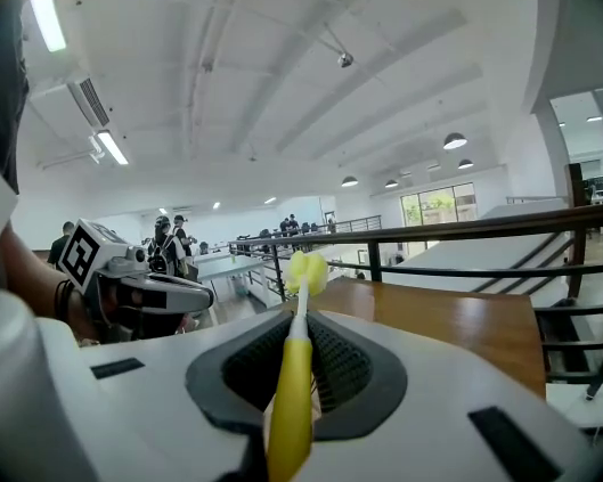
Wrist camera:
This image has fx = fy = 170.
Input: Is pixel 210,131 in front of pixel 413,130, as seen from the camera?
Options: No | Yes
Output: Yes
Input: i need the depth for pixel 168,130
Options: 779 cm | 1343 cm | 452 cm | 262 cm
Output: 262 cm
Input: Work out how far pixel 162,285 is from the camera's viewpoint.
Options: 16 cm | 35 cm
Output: 16 cm
